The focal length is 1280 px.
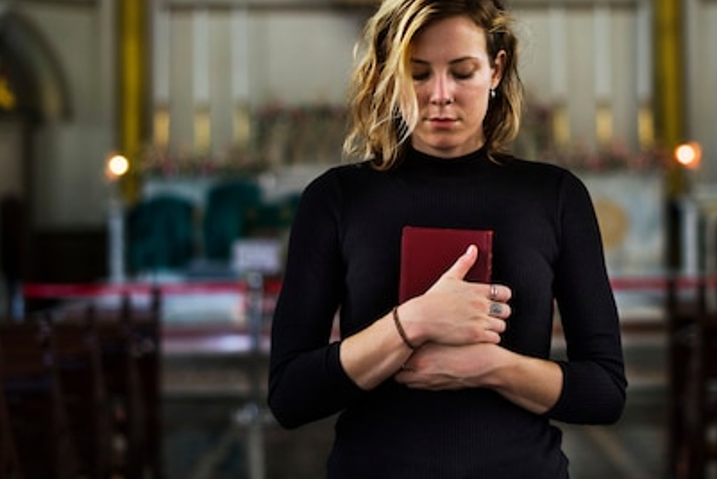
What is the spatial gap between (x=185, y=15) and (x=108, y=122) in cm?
143

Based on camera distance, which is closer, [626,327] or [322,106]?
[626,327]

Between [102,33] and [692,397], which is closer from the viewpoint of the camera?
[692,397]

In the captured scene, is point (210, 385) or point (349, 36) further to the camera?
point (349, 36)

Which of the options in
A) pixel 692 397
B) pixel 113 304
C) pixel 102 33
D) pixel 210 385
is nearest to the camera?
pixel 692 397

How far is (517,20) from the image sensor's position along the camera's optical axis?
1656mm

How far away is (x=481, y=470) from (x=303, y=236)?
13.9 inches

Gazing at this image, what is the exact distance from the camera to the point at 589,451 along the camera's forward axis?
6434 mm

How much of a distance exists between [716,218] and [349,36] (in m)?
4.55

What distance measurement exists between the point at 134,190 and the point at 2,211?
1.31m

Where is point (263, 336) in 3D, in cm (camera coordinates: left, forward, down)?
(72, 981, 74)

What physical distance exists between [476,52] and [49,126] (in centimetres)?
1242

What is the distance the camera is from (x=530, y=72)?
13.6 m

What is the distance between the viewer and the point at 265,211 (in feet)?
39.3

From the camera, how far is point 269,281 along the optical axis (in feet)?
28.6

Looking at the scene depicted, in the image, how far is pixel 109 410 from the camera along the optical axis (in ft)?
17.3

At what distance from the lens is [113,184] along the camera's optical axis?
1318 centimetres

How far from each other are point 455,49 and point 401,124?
12 centimetres

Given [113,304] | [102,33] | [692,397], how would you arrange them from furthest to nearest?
[102,33] > [113,304] > [692,397]

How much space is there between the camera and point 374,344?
4.75 feet

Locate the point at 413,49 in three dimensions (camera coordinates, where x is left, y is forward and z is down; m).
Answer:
(-0.07, 1.52, -0.23)

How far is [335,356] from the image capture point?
1.49 meters

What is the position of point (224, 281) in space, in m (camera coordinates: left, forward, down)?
(1.16, 11.22, 0.36)
